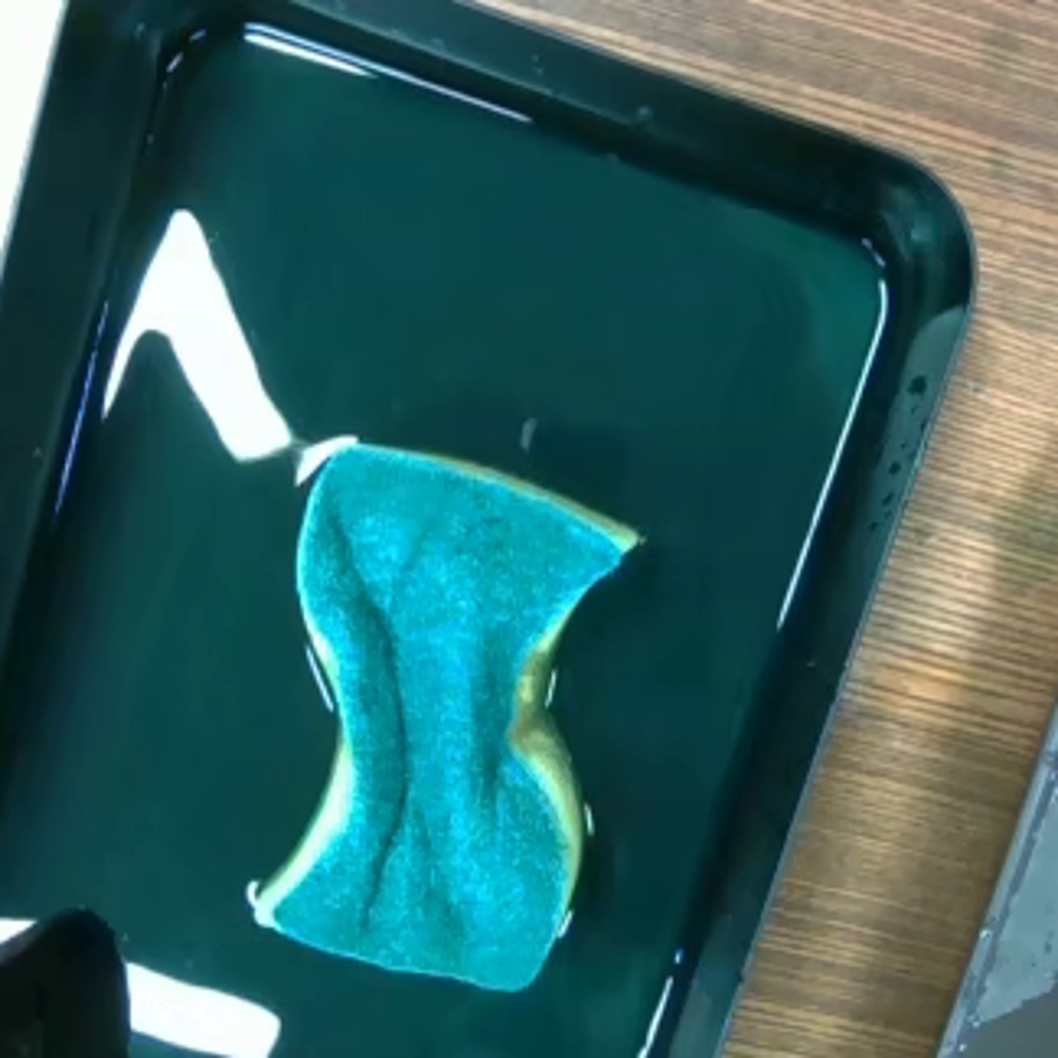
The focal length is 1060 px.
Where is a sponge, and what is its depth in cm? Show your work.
Position in the image: (452, 560)
Endpoints: (391, 967), (482, 470)
Size in the image = sqrt((482 - 391)^2 + (967 - 470)^2) = 505 px
True size: about 11.3 cm
Distance = focal length * true size / size in the image = 1060 * 11.3 / 505 = 23.7 cm
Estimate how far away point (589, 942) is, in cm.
27.0
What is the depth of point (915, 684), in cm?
27.1
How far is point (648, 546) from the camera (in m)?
0.258
